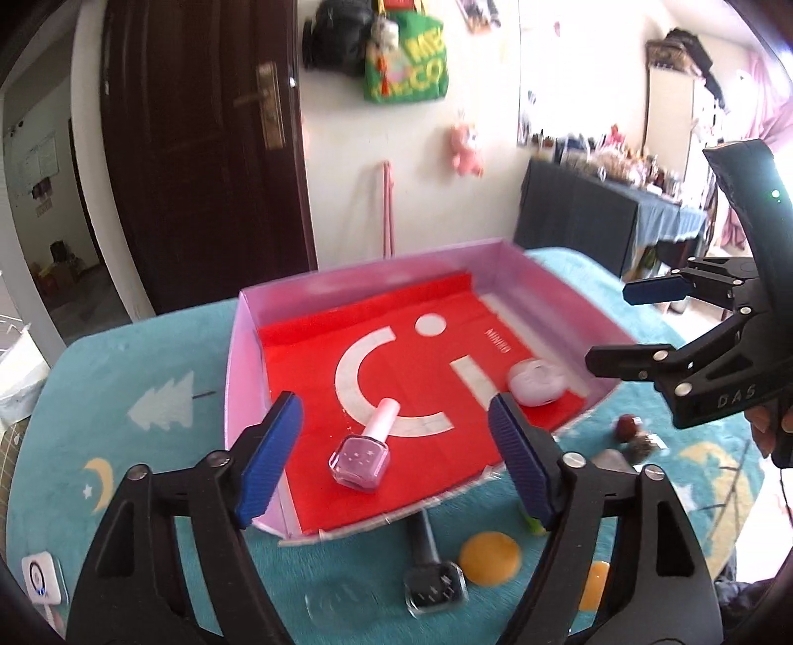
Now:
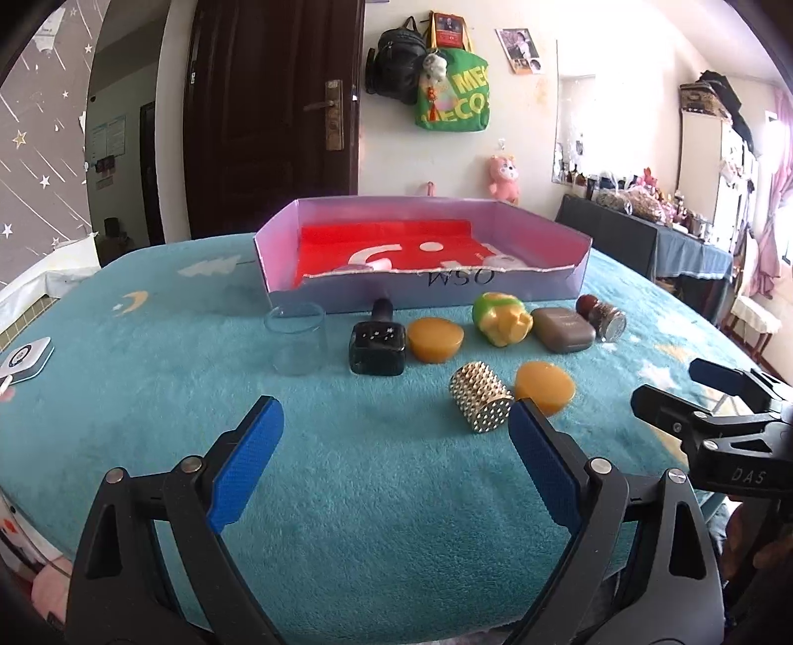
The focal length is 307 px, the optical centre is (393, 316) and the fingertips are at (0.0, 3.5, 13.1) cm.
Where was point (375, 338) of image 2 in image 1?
[435, 598]
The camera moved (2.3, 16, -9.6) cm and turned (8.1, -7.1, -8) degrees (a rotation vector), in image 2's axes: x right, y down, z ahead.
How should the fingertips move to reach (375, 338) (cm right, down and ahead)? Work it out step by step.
In image 1: (435, 598)
Lens distortion: too large to triangulate
Depth ≈ 18.7 cm
Right of the camera = (x − centre x) × depth / focal length = (375 − 393) × 18.7 / 307 = -1.1 cm
Down from the camera = (y − centre y) × depth / focal length = (338 − 316) × 18.7 / 307 = 1.3 cm
Offset = (right, down, depth) − fingertips = (-1.1, 1.3, 18.7) − (0.0, 3.5, 13.1) = (-1.1, -2.2, 5.6) cm
Would the fingertips close on that exact spot? no
